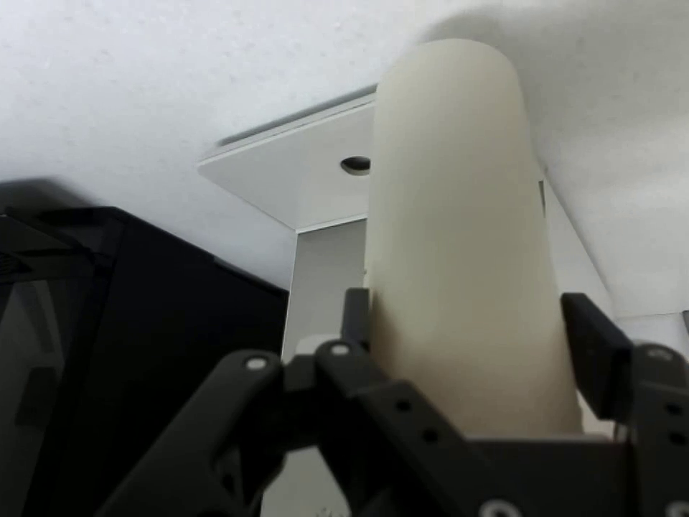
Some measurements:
Tell me how far it is between the tray at (296, 172) and the spot at (406, 164).
=> approximately 14.3 centimetres
Depth of the spot at (595, 128) from the viewer?
=> approximately 27.8 centimetres
How far back from the lens is the tray at (296, 172)?
=> approximately 30.8 centimetres
